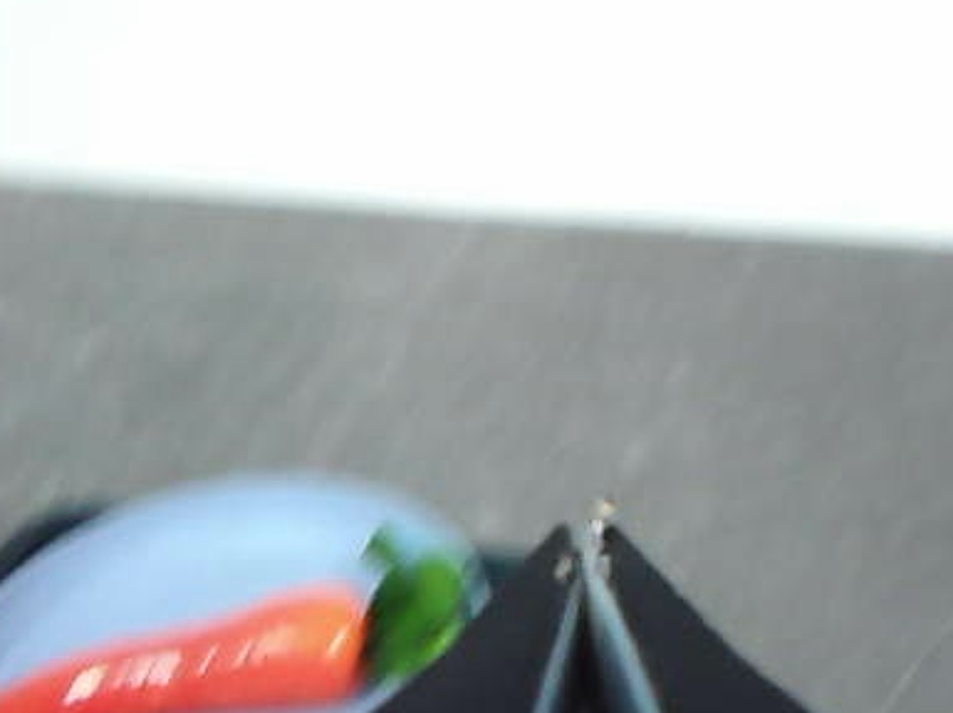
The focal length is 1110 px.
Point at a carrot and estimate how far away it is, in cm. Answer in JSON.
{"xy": [181, 662], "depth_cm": 40.1}
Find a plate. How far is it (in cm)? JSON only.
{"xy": [144, 578], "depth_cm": 46.7}
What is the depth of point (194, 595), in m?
0.47
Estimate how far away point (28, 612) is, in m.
0.44
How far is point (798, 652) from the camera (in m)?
0.46
